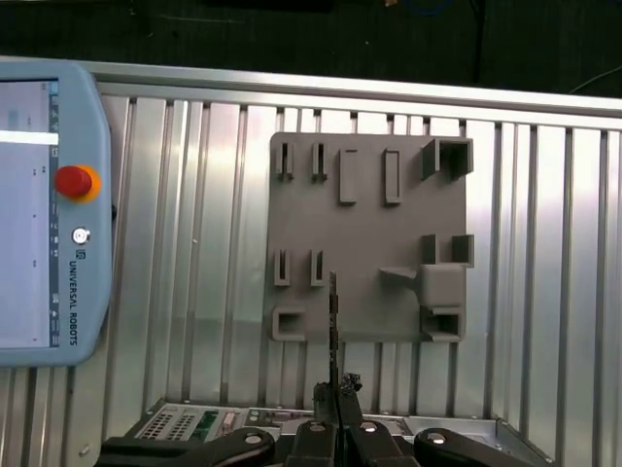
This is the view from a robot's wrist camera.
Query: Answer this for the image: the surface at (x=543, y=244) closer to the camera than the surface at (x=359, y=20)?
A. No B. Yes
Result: B
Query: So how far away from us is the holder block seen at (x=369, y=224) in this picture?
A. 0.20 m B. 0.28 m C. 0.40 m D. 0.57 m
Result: C
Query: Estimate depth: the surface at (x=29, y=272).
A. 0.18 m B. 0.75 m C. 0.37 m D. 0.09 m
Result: C
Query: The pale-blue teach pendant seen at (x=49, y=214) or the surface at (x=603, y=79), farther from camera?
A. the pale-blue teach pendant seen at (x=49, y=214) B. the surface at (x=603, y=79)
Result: B
